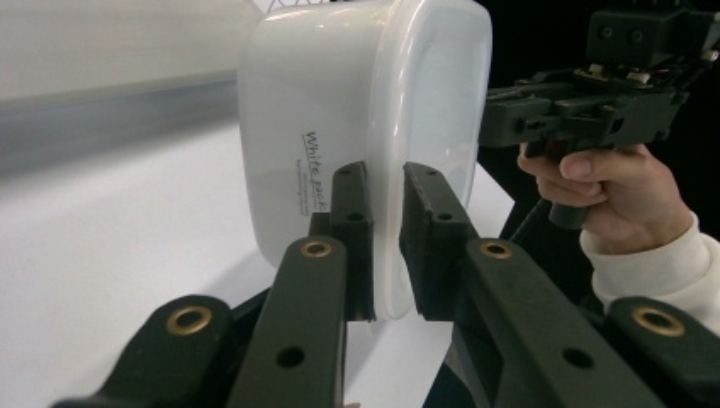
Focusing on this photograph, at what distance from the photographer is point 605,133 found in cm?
19.5

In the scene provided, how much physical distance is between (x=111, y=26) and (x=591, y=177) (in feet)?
1.147

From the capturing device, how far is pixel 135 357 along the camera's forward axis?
52mm

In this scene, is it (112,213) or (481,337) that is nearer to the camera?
(481,337)

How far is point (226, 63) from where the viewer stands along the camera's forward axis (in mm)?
329

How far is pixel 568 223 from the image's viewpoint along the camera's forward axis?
0.269 m

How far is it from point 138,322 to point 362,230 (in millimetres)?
171

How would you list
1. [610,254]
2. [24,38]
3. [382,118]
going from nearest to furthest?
[382,118] < [24,38] < [610,254]

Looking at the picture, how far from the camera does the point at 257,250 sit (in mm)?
260

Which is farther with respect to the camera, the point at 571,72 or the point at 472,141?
the point at 571,72

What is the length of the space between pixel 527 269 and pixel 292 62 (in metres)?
0.112

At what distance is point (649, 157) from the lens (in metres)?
0.231

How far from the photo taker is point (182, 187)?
253 millimetres

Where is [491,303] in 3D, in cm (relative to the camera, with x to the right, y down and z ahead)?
(2.3, 1.7, 6.4)

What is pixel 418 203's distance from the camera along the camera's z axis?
0.093m

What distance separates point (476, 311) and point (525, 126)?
5.87 inches

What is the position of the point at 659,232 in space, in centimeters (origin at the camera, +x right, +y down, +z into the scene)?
(21.6, 2.0, 26.3)
